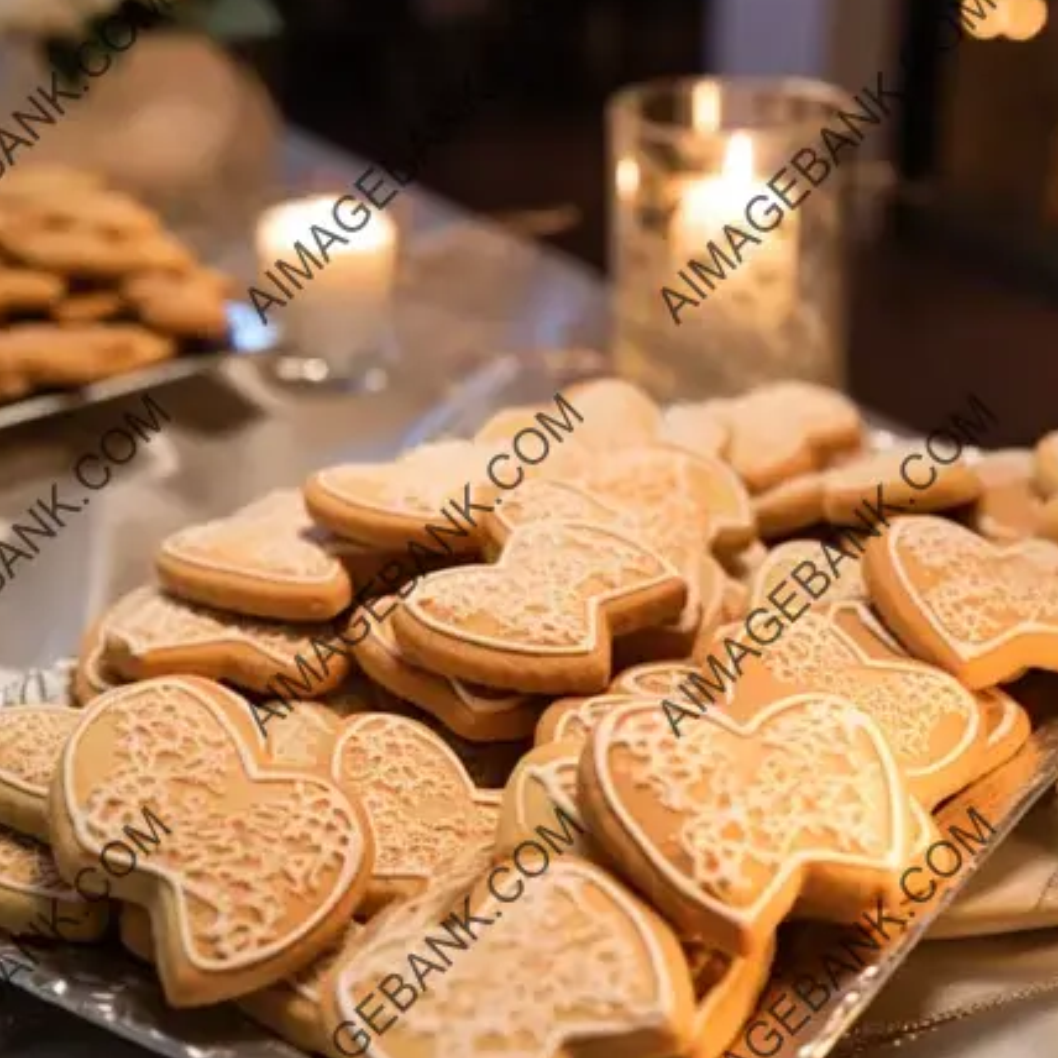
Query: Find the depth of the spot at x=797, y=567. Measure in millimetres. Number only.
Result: 748
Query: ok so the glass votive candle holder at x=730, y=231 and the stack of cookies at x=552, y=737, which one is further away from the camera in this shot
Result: glass votive candle holder
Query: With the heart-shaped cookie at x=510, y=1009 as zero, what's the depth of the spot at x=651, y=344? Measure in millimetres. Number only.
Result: 396
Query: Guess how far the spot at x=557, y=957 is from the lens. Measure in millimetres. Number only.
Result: 603
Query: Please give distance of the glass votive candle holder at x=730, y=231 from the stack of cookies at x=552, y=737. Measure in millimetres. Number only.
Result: 338
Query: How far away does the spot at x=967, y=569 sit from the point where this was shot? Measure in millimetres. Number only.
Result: 718
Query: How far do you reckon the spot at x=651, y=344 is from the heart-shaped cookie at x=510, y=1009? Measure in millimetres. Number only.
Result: 435
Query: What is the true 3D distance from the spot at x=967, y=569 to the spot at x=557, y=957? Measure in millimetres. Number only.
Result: 176
